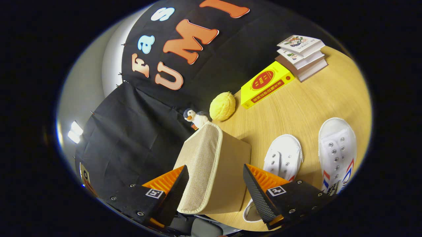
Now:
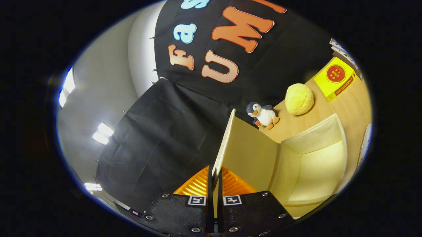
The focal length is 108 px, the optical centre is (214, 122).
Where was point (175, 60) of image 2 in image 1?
[136, 67]
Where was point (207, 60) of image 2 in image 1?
[158, 69]
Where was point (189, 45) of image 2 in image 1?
[146, 56]
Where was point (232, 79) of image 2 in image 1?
[178, 87]
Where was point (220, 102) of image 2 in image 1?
[170, 107]
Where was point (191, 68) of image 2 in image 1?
[147, 76]
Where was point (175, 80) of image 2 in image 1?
[136, 85]
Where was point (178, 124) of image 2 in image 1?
[133, 126]
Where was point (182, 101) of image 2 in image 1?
[138, 105]
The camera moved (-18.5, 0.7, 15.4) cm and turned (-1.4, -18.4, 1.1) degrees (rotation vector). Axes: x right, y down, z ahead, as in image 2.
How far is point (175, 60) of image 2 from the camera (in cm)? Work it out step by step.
Same point in image 1: (136, 67)
Lens distortion: too large to triangulate
Estimated depth ≈ 83.3 cm
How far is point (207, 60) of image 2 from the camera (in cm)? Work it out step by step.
Same point in image 1: (158, 69)
Lens distortion: too large to triangulate
Estimated depth ≈ 73.3 cm
